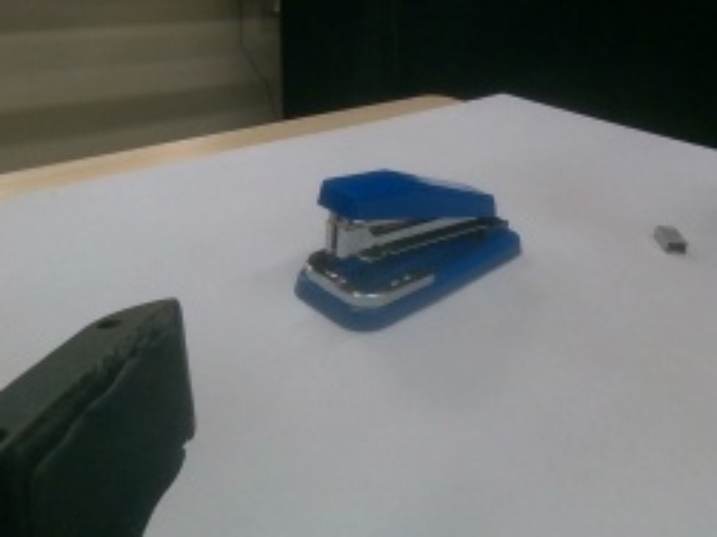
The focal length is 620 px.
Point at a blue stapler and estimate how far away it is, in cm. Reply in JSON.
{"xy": [421, 235], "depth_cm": 32.0}
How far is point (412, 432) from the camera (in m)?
0.233
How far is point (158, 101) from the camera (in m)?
1.599
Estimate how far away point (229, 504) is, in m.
0.198
